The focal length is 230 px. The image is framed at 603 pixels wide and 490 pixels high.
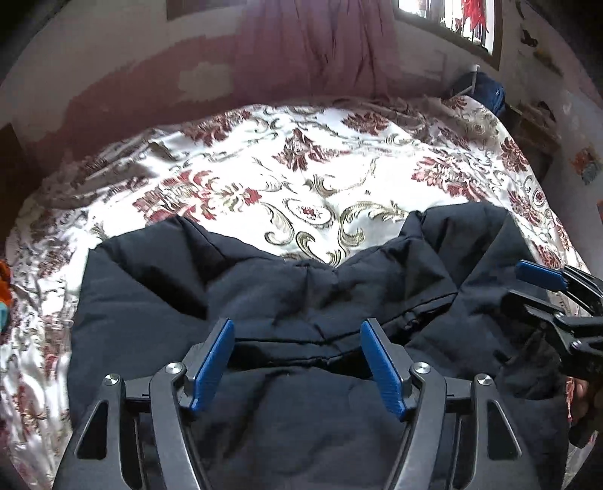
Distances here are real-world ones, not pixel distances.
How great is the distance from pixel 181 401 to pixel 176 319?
0.097 meters

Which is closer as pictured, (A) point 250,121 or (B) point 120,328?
(B) point 120,328

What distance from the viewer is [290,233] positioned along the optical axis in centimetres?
28.0

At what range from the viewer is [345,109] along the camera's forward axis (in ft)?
1.909

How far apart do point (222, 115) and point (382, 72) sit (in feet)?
2.132

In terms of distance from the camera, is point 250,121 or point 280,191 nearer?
point 280,191

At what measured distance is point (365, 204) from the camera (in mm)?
302

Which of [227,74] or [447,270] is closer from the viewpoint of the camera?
[447,270]

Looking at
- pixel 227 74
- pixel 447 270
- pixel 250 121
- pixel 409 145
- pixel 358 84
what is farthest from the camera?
pixel 358 84

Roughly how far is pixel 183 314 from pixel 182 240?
62mm

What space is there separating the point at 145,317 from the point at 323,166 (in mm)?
355

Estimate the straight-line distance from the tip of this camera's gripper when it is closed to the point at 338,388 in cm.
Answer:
5.2

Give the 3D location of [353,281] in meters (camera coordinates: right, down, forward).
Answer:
(0.046, 0.016, 0.188)

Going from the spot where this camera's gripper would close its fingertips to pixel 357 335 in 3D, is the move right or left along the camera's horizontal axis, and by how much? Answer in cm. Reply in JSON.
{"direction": "right", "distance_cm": 4.4}

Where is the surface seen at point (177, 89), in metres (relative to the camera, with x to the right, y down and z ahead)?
(-0.428, -0.618, 0.570)

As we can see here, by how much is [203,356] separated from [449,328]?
194mm

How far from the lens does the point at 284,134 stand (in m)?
0.459

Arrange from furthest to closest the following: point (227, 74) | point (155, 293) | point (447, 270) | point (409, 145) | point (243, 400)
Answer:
point (227, 74) → point (409, 145) → point (447, 270) → point (155, 293) → point (243, 400)

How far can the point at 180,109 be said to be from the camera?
2.077 feet

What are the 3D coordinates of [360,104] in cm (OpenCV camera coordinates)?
(21.6, -54.3, 64.1)

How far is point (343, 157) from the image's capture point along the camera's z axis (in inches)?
15.83

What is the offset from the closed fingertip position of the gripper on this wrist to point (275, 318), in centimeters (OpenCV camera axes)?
(-1.5, 0.2, 2.0)

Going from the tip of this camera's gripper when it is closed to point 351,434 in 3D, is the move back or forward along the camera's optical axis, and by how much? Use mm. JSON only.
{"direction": "back", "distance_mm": 29}

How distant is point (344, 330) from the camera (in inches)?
6.48

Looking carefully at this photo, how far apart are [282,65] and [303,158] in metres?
0.516

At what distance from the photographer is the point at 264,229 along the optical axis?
272mm

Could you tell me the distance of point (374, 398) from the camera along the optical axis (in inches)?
4.87
